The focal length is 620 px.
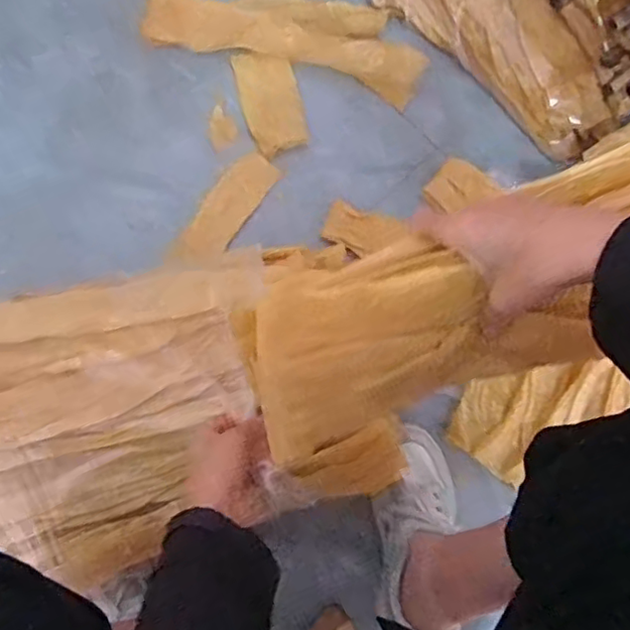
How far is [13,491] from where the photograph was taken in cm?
56.4

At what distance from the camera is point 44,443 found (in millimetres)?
575

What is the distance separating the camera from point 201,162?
80.6 centimetres

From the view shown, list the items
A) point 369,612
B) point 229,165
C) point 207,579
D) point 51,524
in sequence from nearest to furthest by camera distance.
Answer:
point 207,579
point 51,524
point 369,612
point 229,165

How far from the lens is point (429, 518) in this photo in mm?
647

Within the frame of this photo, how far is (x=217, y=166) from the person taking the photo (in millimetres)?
805

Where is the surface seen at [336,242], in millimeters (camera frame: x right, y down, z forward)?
(26, -91, 781)

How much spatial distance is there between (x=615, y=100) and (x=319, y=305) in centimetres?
62.2

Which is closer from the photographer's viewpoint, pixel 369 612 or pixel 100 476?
pixel 100 476

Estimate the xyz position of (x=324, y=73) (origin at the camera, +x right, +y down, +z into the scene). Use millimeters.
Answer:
(11, -321, 828)

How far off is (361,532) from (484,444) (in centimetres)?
18.0

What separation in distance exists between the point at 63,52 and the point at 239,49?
0.801 feet

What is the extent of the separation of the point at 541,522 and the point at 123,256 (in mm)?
552

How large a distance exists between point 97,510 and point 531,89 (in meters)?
0.71

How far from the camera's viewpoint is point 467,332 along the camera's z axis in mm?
457

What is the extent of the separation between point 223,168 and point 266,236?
10.6 centimetres

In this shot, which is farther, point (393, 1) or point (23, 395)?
point (393, 1)

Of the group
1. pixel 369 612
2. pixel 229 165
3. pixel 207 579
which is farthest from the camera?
pixel 229 165

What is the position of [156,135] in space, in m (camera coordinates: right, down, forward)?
(-0.210, -0.238, 0.811)

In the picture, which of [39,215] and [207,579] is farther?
[39,215]

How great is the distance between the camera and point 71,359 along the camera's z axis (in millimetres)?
601

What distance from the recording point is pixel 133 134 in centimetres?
80.9

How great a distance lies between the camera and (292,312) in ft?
1.27
